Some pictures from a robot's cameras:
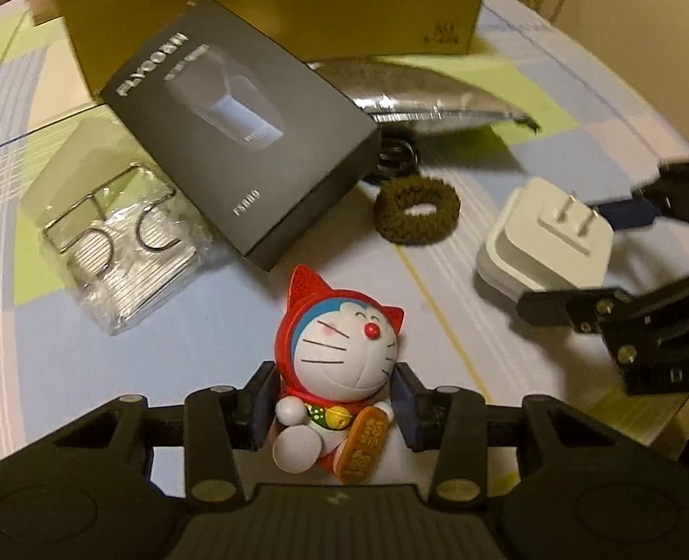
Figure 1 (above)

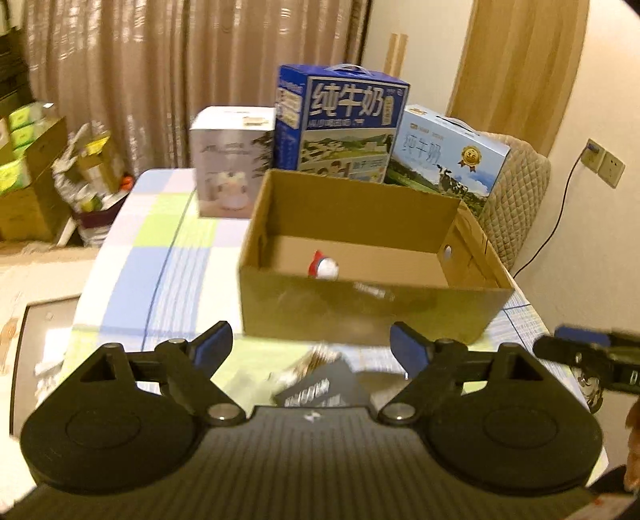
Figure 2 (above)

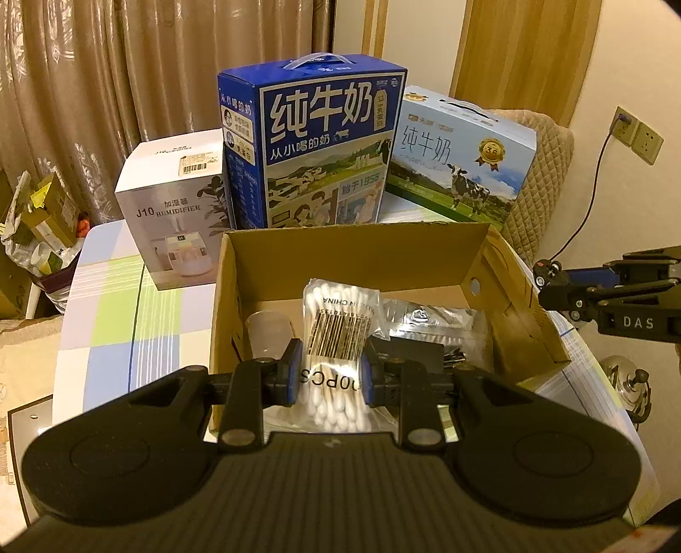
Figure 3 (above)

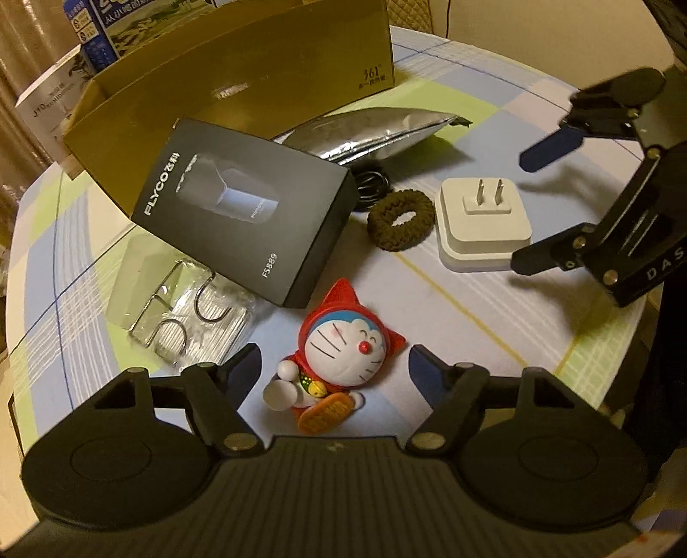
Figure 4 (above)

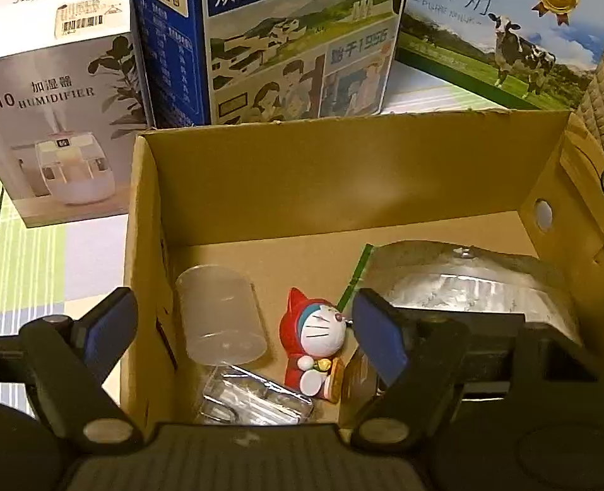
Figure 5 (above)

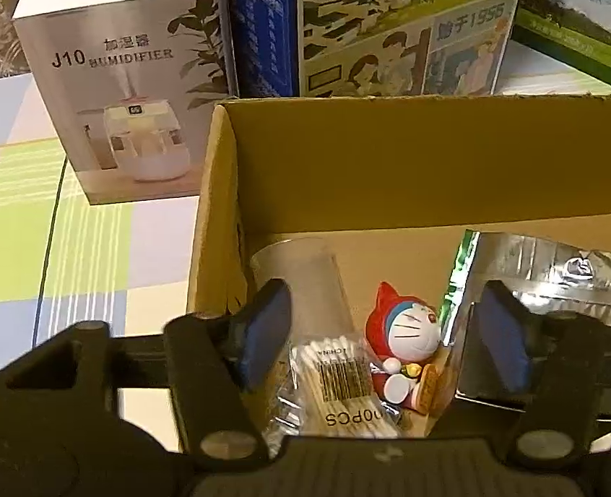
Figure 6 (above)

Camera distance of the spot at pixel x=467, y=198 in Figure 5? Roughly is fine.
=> around 39 cm
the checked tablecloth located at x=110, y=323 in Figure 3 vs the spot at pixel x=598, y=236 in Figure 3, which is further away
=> the spot at pixel x=598, y=236 in Figure 3
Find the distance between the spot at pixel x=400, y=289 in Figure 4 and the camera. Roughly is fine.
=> around 20 cm
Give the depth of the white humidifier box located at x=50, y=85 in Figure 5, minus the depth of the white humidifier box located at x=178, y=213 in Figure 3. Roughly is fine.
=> -7 cm
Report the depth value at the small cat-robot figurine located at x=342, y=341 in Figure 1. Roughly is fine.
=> around 13 cm
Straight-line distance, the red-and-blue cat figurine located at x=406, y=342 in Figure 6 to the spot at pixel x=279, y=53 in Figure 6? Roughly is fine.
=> around 19 cm
